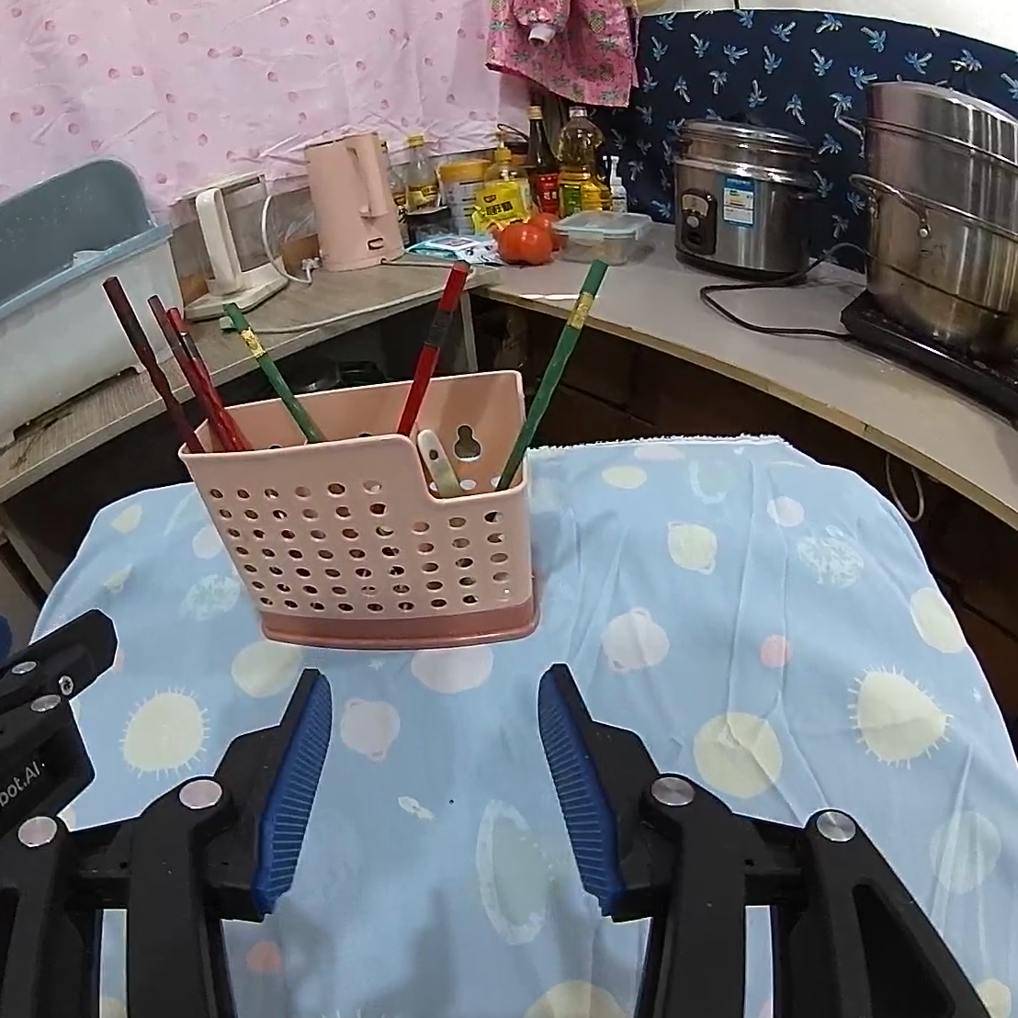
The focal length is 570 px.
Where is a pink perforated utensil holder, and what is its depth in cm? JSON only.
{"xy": [341, 542], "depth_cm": 30.5}
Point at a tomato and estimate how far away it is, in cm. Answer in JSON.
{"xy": [520, 243], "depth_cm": 84.8}
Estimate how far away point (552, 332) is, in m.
0.895
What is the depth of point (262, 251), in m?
0.810
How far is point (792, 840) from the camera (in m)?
0.063
